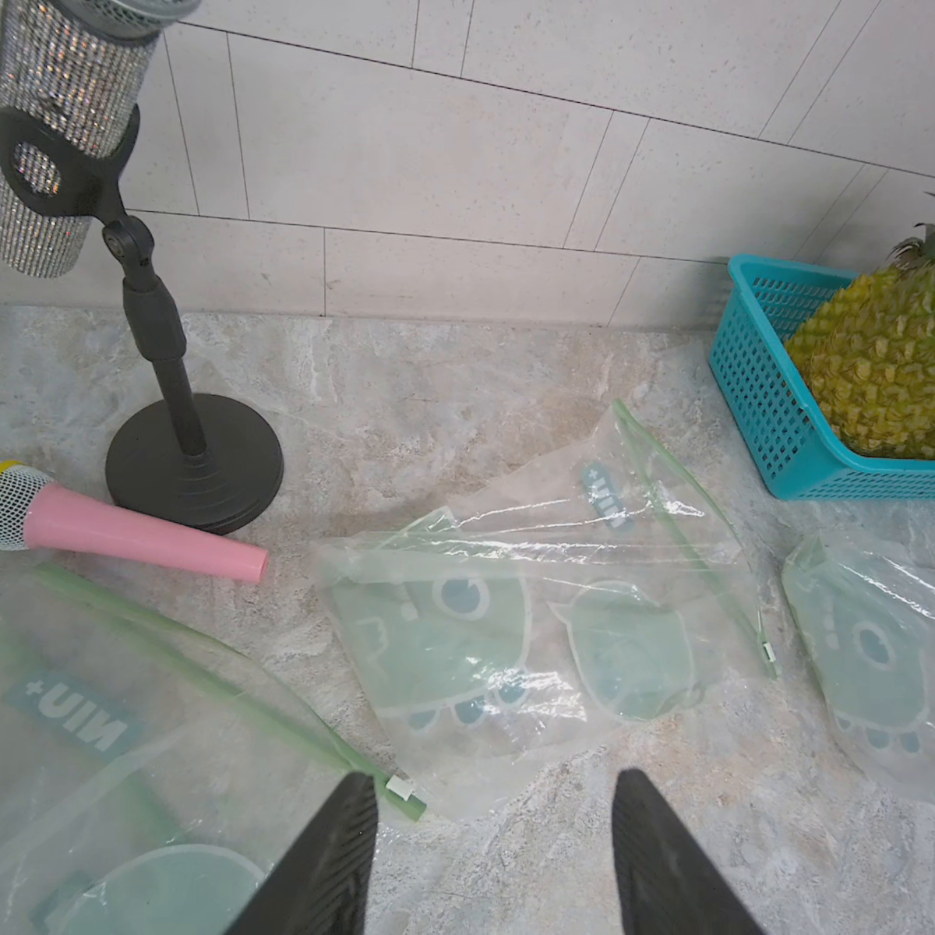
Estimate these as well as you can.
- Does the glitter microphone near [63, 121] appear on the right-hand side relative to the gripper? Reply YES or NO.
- NO.
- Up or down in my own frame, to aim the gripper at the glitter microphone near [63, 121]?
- Up.
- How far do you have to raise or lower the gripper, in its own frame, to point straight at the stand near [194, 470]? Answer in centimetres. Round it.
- Down: 6 centimetres.
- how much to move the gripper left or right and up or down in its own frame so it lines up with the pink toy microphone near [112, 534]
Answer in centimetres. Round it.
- Left: 23 centimetres, then down: 7 centimetres.
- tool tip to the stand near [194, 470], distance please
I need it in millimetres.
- 344 millimetres.
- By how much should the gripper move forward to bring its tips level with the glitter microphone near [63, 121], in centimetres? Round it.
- 17 centimetres.
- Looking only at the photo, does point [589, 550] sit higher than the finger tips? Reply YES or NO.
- YES.
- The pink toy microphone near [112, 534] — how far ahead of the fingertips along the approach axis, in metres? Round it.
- 0.21 metres.
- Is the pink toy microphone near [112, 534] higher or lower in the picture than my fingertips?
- Higher.
